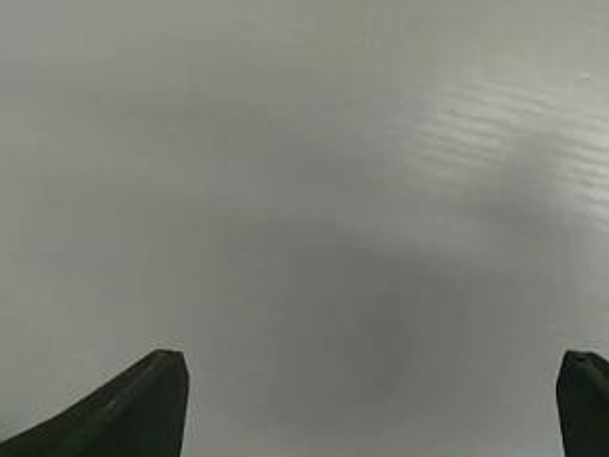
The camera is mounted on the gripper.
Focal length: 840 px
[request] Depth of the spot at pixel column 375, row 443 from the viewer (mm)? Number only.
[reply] 323
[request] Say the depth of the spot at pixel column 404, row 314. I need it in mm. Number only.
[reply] 316
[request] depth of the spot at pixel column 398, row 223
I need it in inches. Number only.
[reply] 12
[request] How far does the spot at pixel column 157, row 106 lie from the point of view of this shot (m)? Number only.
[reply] 0.34
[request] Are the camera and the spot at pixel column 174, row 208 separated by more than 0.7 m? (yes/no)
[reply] no
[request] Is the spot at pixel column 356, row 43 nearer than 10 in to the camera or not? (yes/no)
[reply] no
